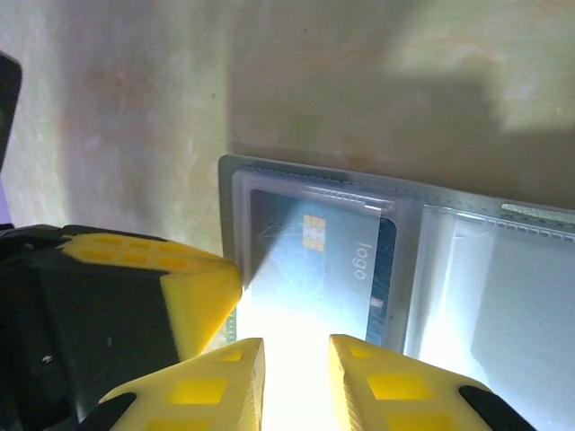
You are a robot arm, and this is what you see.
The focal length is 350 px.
what's the real distance the surface at (308, 166) to the surface at (294, 251)
Reply in plain English.

A string stretched from the surface at (308, 166) to the surface at (294, 251) would measure 3.0 centimetres.

how far away is the surface at (308, 166) from the camera in this shot
Reply in plain English.

The camera sees the surface at (308, 166) at a depth of 12.1 centimetres.

Estimate depth: the surface at (406, 48). Reply in plain English.

In this image, the depth of the surface at (406, 48) is roughly 9.2 centimetres.

Check whether the surface at (460, 94) lies at a greater depth than the surface at (41, 145). Return a boolean.

False

i need the depth for the surface at (294, 251)
Reply in plain English.

From where the picture was taken, the surface at (294, 251) is about 12.1 centimetres away.

camera to the surface at (31, 374) distance pls
Reply in plain English.

Measured from the camera, the surface at (31, 374) is 10.5 centimetres away.

